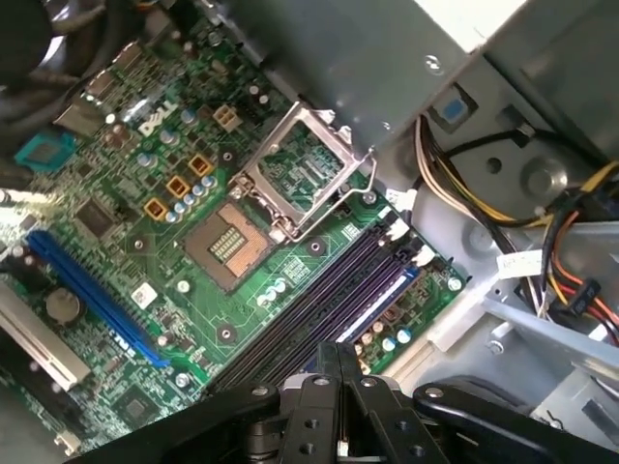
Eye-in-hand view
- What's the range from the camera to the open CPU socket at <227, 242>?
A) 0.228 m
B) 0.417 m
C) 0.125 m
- A) 0.228 m
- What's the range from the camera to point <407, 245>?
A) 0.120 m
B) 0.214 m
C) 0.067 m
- B) 0.214 m
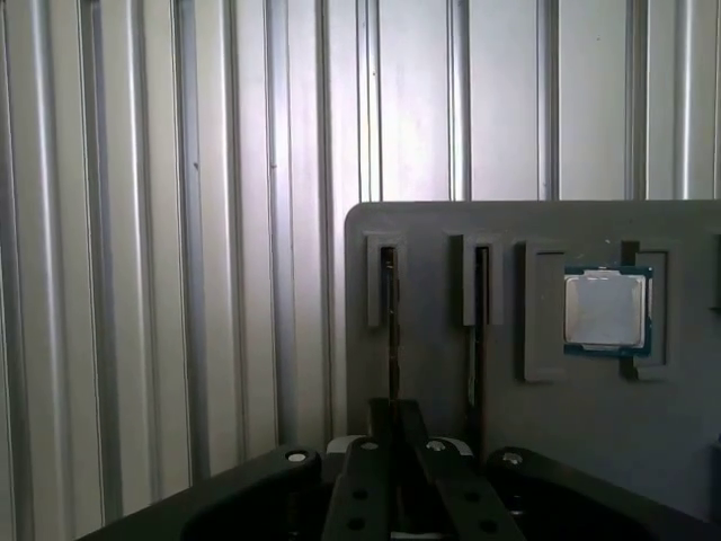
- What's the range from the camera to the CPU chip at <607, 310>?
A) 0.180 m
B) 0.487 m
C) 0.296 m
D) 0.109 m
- A) 0.180 m
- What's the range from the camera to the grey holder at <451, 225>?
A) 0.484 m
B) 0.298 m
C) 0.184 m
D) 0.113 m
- C) 0.184 m
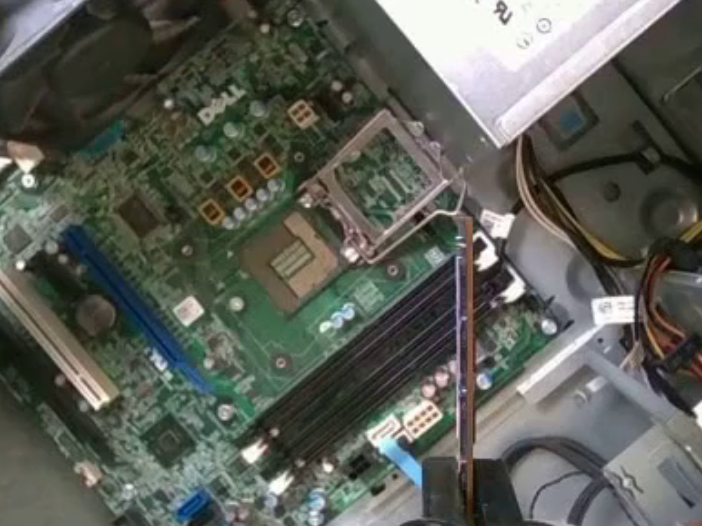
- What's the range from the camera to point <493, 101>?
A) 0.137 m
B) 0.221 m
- B) 0.221 m
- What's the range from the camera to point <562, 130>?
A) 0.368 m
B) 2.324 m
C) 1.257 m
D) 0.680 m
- A) 0.368 m
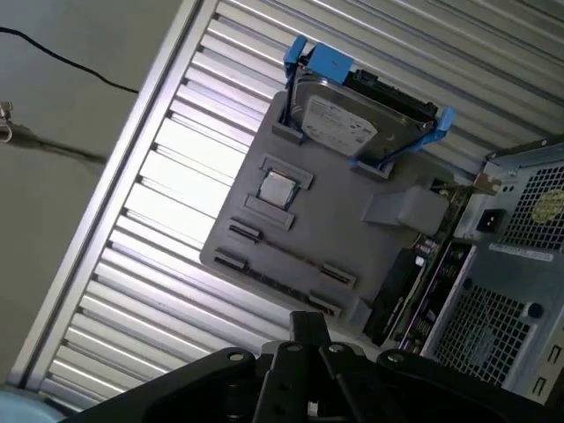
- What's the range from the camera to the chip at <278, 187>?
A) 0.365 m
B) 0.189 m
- A) 0.365 m
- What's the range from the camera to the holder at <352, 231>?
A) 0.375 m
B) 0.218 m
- A) 0.375 m
